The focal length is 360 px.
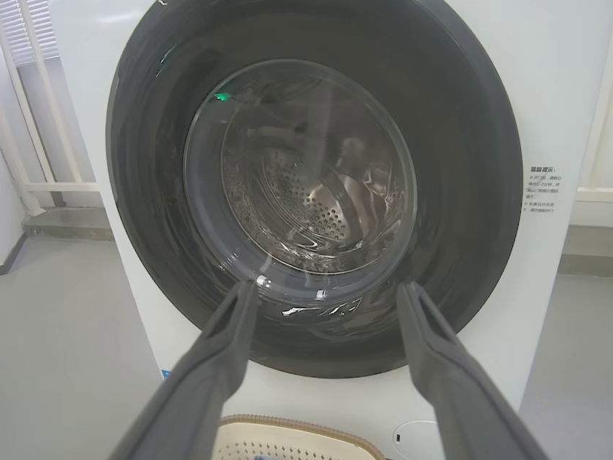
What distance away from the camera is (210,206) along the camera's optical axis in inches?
17.96

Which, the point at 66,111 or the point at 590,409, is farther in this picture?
the point at 66,111

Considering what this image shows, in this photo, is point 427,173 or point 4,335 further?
point 4,335

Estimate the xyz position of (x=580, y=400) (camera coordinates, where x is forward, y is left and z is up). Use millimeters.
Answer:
(612, -499, -311)

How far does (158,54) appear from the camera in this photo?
353mm

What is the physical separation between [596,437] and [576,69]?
0.598 metres

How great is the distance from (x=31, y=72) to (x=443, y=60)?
1.623 metres

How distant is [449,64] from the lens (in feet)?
0.897

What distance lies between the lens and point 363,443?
1.428 feet

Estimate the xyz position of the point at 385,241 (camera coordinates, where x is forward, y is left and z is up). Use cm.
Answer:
(40.9, -9.1, -1.4)

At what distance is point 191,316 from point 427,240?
32.0 centimetres

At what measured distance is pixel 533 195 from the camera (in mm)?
320

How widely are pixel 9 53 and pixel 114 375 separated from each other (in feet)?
4.288

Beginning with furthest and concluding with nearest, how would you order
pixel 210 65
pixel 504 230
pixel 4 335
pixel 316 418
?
pixel 4 335
pixel 316 418
pixel 210 65
pixel 504 230

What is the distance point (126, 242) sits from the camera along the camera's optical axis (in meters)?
0.497

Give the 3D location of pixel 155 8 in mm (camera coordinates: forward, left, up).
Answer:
(334, 145, 210)

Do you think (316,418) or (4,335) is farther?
(4,335)

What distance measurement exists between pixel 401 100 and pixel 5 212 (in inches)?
64.67

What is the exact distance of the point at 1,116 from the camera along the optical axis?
55.26 inches

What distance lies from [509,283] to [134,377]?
740mm

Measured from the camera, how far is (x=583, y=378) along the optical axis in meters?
0.661

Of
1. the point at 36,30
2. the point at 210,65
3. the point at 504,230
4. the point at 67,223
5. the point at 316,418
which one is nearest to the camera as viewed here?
the point at 504,230

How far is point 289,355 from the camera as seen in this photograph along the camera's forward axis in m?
0.446
